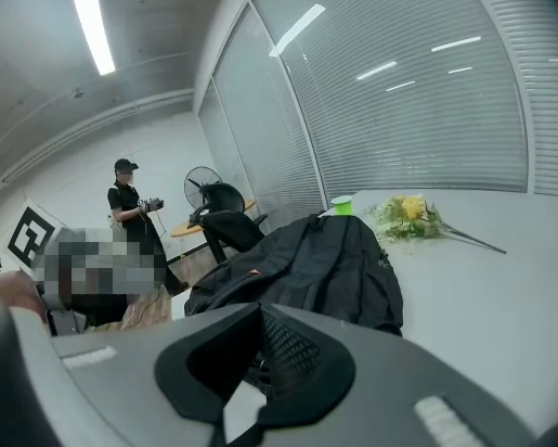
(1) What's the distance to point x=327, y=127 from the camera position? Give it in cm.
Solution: 87.0 centimeters.
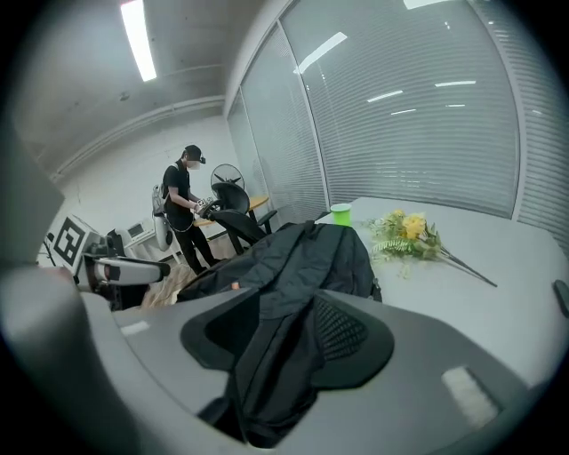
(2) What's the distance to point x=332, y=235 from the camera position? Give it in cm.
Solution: 31.2 centimeters.
